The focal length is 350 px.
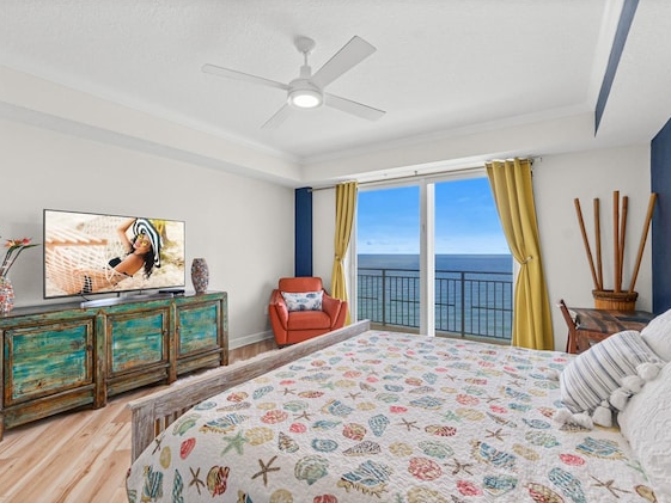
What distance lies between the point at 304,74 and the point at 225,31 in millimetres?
525

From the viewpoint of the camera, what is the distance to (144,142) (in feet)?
10.7

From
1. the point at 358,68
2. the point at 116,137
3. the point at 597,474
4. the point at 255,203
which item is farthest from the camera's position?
the point at 255,203

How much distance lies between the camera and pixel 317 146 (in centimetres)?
443

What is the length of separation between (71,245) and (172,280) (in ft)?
3.14

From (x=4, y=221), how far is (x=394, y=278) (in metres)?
4.66

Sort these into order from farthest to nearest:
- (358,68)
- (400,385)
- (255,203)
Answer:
1. (255,203)
2. (358,68)
3. (400,385)

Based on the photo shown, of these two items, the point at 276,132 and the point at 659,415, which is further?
the point at 276,132

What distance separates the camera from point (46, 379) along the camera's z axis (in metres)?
2.54

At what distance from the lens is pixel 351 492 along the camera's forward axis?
931mm

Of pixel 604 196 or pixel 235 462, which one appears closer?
pixel 235 462

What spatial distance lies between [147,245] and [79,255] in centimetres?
57

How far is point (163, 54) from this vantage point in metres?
2.38

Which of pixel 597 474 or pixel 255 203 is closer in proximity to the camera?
pixel 597 474

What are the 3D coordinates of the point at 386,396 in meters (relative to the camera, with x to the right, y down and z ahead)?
(0.23, 0.63, 1.53)

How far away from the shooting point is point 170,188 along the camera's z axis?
12.7ft

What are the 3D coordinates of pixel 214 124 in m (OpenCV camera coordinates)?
(-1.24, -1.31, 3.65)

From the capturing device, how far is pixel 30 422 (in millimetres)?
2585

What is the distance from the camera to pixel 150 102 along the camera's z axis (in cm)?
311

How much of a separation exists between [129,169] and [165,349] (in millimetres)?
1803

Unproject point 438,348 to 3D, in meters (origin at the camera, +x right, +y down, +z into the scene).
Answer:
(0.66, 0.62, 2.25)

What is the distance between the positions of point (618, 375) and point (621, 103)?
6.86 feet

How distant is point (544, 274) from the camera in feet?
12.2
